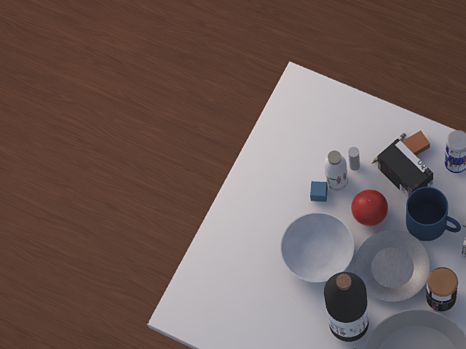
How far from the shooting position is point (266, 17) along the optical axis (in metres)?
4.325

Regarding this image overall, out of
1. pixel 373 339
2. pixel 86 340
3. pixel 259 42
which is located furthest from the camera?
pixel 259 42

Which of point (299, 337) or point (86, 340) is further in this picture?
point (86, 340)

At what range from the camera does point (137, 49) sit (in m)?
4.334

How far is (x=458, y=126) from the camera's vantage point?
412.5 centimetres

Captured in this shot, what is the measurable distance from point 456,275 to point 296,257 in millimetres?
375

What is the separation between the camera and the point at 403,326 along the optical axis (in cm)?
310.7

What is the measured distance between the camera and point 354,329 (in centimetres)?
303.0

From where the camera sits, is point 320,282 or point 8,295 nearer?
point 320,282

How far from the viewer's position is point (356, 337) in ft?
10.134

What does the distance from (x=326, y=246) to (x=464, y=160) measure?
1.195 feet

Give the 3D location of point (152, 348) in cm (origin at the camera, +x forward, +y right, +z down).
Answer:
(397.9, -22.6, 49.0)

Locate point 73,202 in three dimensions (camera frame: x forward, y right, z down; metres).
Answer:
(4.169, -0.471, 0.083)

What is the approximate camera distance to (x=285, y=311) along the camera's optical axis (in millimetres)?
3156

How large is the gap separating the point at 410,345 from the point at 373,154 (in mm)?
460

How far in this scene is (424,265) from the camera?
3.144 meters

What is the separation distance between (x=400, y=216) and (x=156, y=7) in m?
1.457
